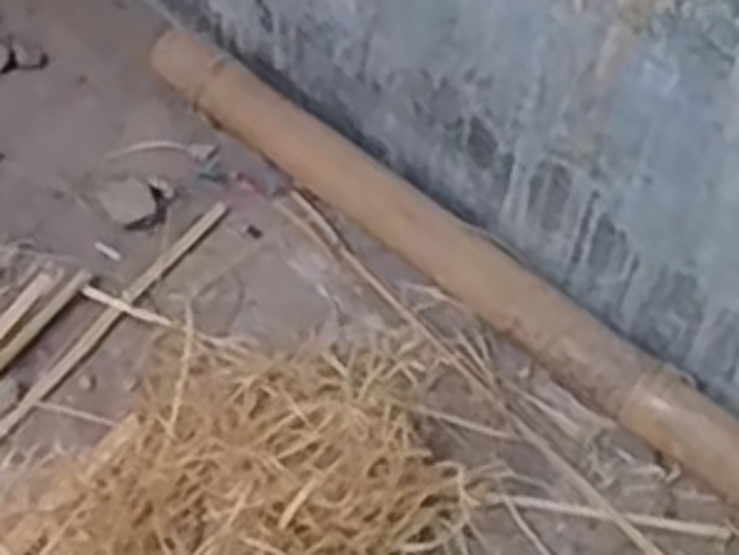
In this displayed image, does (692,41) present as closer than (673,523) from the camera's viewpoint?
Yes

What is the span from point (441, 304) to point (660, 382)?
211mm

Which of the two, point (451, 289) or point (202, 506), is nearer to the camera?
point (202, 506)

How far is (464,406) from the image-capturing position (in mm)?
1215

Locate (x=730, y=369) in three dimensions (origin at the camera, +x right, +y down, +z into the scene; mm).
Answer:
(313, 79, 1210)

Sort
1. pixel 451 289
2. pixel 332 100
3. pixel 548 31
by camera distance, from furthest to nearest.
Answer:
pixel 332 100 > pixel 451 289 > pixel 548 31

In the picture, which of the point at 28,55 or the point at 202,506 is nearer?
the point at 202,506

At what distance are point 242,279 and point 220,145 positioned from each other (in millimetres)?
203

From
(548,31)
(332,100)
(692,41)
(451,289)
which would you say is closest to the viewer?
(692,41)

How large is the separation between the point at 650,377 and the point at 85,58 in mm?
773

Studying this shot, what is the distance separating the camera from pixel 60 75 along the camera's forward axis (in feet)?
5.052

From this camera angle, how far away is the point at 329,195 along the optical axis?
137.3 centimetres

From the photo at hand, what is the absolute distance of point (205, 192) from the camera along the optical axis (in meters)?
1.410

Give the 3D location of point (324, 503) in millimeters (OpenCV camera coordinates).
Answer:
(-34, 169, 1046)

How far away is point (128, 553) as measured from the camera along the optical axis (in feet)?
3.408

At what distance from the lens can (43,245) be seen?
1391mm

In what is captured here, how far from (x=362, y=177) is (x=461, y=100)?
0.140m

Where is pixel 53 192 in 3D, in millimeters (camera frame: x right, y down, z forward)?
(-325, -87, 1421)

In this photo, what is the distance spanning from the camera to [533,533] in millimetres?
1167

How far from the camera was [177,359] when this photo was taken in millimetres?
1178

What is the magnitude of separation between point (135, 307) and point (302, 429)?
0.285 metres

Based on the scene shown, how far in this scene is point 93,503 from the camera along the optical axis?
1.093 m

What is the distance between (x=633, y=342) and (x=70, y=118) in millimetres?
661
